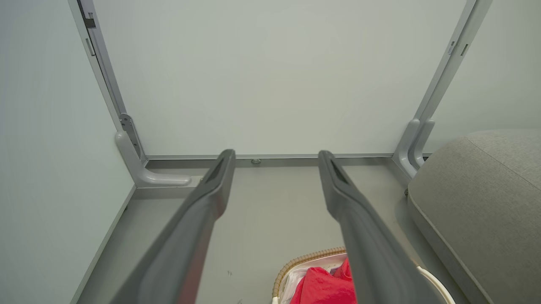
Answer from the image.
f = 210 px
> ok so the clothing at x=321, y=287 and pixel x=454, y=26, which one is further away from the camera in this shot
pixel x=454, y=26
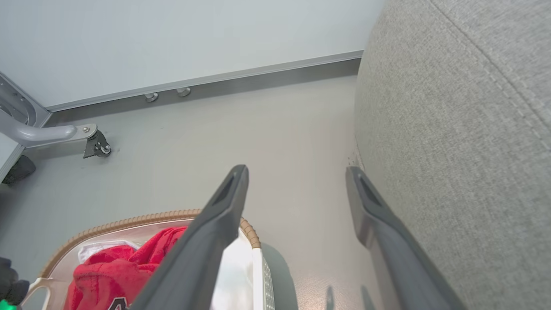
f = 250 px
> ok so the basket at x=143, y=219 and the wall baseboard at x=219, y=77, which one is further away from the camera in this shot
wall baseboard
